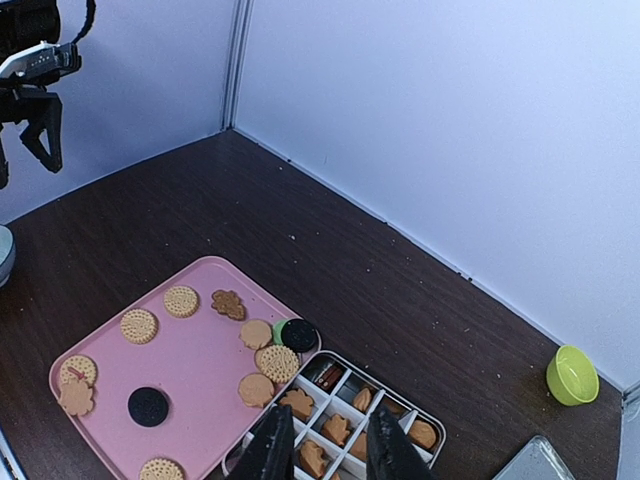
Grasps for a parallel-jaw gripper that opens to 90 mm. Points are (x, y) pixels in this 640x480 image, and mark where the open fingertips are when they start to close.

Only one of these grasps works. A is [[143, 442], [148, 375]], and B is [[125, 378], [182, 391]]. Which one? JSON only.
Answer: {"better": "A", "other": "slips"}

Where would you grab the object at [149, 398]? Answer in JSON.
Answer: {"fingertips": [[123, 423], [173, 393]]}

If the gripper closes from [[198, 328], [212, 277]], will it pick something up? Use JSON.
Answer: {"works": false, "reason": "slips"}

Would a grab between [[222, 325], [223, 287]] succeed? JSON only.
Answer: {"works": true}

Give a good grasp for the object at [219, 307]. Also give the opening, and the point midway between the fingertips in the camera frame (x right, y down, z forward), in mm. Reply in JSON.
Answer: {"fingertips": [[203, 307], [249, 305]], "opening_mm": 64, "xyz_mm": [-133, 93, 439]}

